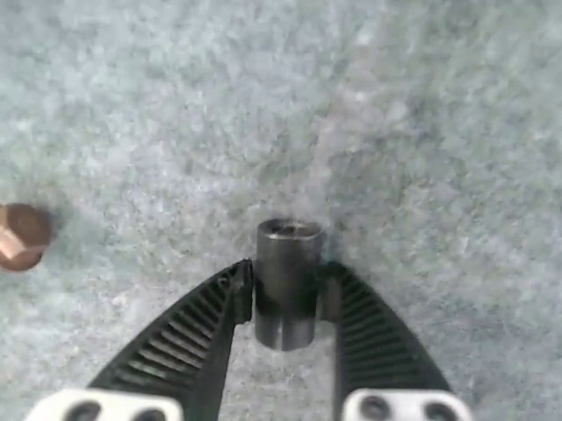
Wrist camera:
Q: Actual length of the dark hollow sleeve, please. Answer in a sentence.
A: The span of the dark hollow sleeve along its longest direction is 3.8 cm.
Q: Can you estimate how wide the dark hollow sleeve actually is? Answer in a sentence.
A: The true width of the dark hollow sleeve is 1.8 cm.
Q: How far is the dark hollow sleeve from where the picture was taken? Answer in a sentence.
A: The distance between the lens and the dark hollow sleeve is 11.1 cm.
